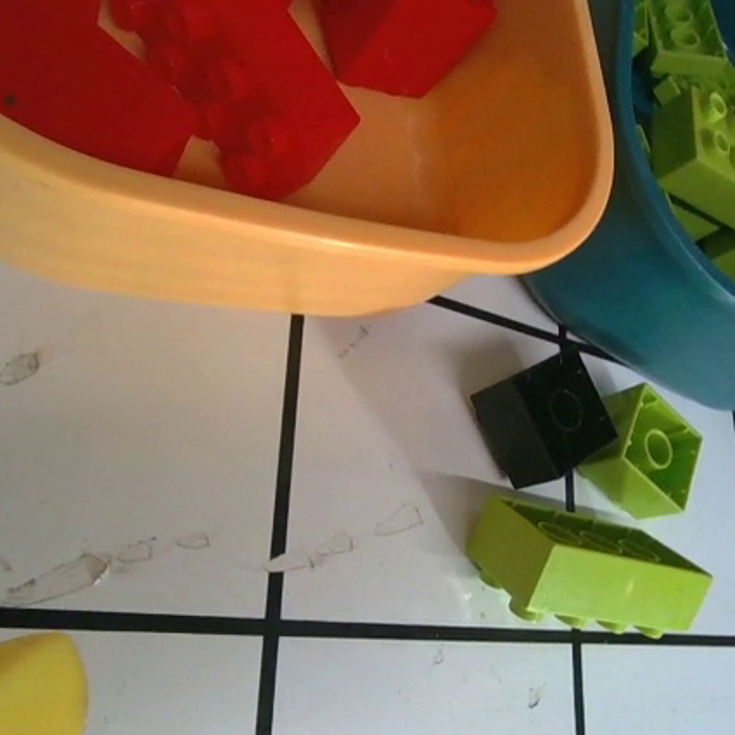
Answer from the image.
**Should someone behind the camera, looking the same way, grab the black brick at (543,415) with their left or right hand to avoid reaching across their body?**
right

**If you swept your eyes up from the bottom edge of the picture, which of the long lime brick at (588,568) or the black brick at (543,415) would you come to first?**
the long lime brick

